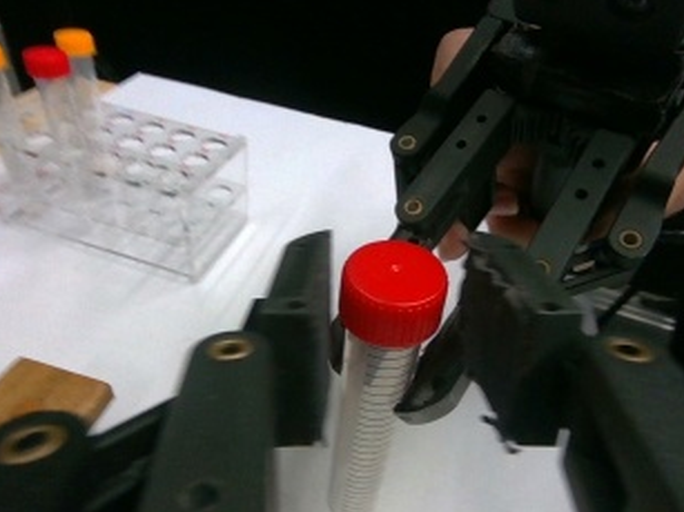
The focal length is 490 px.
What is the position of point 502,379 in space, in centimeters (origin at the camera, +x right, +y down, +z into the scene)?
(2.6, 2.0, 7.7)

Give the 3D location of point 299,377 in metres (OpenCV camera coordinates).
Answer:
(-0.007, 0.019, 0.076)

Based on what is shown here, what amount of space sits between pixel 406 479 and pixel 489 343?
18.4cm

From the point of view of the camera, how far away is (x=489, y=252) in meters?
0.09

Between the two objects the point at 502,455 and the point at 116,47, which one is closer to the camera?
the point at 502,455

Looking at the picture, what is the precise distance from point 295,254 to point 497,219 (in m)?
0.11

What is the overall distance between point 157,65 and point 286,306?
123.0cm

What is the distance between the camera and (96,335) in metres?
0.28

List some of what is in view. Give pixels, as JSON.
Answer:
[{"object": "clear graduated centrifuge tube", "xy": [366, 432]}, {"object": "clear plastic tube rack", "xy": [161, 212]}]

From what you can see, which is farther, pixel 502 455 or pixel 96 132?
pixel 96 132

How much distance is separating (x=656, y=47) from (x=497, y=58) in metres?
0.04

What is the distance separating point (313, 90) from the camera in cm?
95.0

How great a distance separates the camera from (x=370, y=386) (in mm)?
113

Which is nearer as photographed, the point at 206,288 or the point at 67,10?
the point at 206,288

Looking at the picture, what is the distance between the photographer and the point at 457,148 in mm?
143

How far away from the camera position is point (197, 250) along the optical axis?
327 millimetres

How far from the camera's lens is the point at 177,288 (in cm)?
32.1

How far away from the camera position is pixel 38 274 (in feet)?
1.03
